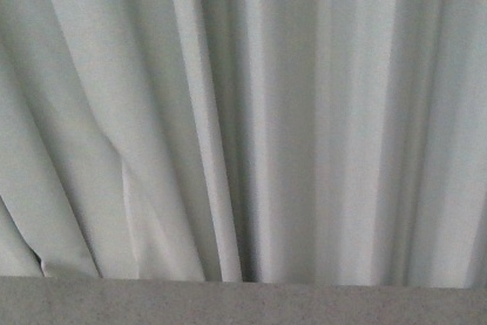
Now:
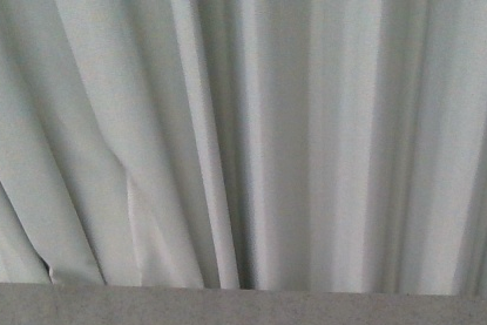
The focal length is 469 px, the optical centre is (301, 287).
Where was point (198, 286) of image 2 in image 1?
[199, 279]
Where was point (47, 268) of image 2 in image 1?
[39, 260]
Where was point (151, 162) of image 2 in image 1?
[148, 148]
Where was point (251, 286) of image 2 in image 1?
[254, 279]
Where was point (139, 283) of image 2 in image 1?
[136, 276]
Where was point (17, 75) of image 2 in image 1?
[1, 54]
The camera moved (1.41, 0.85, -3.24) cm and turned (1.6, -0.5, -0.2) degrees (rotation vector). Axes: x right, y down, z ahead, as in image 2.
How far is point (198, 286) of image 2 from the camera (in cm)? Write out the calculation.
In image 1: (199, 279)
Lens distortion: small
Without the rotation = (199, 279) rotated by (-1.6, 0.5, 0.2) degrees = (203, 292)
Disparity in y = 292 - 286 = 6 px, too small to triangulate
Estimated depth: about 73.0 cm
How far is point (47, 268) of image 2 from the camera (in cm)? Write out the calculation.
In image 1: (39, 260)
Lens distortion: small
Without the rotation = (39, 260) rotated by (-1.6, 0.5, 0.2) degrees = (45, 272)
Disparity in y = 272 - 268 = 4 px, too small to triangulate
Estimated depth: about 72.5 cm
